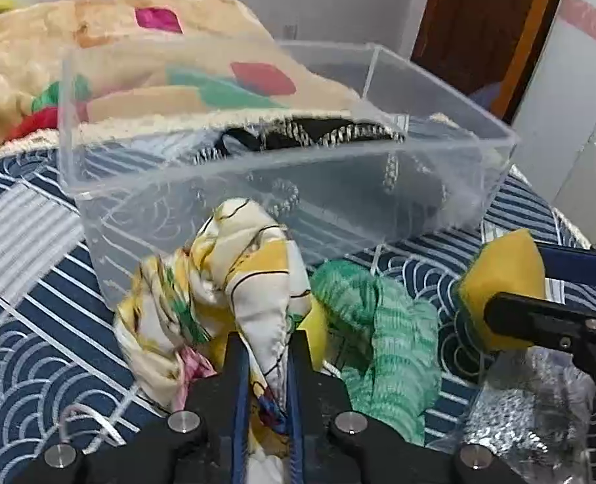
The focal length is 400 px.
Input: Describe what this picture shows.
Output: A gripper holds a patterned cloth item above a bed, with a clear plastic box, a green fabric item and a second gripper holding something yellow nearby.
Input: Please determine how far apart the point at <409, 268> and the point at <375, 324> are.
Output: 9.7 cm
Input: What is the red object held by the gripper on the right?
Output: The object held by the gripper on the right is yellow, not red.
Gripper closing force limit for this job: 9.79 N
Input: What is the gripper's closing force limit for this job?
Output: 9.79 N
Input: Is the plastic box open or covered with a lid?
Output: Open, no lid
